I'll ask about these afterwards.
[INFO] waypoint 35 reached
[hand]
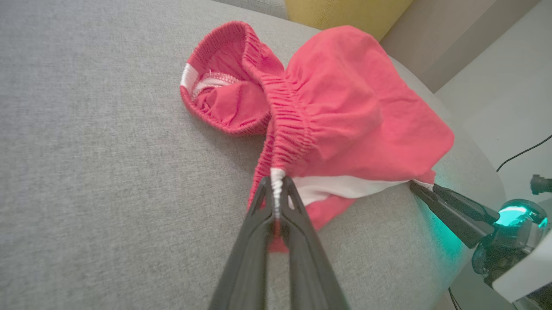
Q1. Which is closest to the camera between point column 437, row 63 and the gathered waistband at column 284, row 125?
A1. the gathered waistband at column 284, row 125

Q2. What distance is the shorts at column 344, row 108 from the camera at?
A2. Roughly 119mm from the viewpoint.

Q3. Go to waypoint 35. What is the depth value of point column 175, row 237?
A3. It's 118mm away.

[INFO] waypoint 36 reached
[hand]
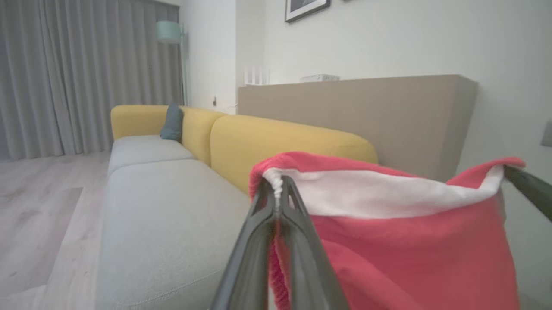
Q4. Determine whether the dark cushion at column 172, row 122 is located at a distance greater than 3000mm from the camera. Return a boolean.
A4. False

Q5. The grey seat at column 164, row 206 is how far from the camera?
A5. Looks like 804mm.

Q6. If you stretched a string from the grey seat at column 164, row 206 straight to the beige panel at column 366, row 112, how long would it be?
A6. They're about 892mm apart.

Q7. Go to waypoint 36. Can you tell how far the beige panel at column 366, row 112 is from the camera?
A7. 869mm from the camera.

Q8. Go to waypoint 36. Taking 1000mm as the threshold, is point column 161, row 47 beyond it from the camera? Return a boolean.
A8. True

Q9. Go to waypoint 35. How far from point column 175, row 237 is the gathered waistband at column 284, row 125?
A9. Looks like 87mm.

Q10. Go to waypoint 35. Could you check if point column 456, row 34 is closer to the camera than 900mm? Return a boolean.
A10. True

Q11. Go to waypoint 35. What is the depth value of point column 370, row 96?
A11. 129mm.

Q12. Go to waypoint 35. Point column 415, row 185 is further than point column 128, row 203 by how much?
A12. Around 124mm, I think.

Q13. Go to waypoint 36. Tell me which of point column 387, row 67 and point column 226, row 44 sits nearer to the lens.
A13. Point column 387, row 67 is nearer.

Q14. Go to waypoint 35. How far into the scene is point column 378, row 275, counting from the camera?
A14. About 172mm from the camera.

